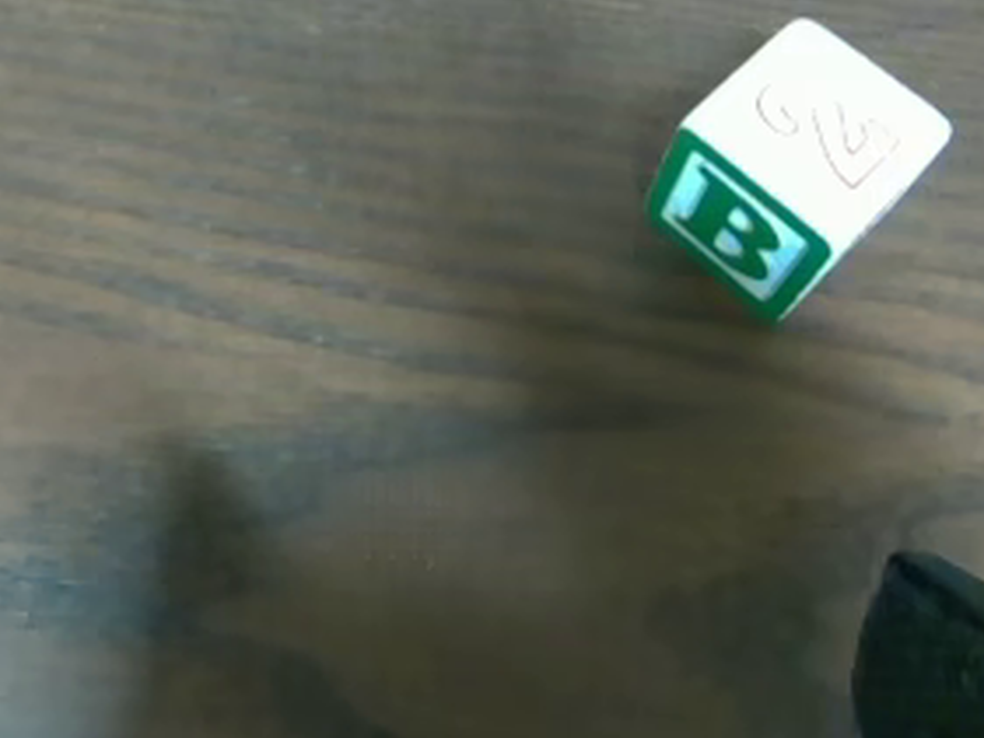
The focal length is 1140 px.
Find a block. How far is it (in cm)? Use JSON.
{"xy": [817, 138], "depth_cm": 17.2}
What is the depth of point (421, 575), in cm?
17.3
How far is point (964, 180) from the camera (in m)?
0.202
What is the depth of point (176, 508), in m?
0.178
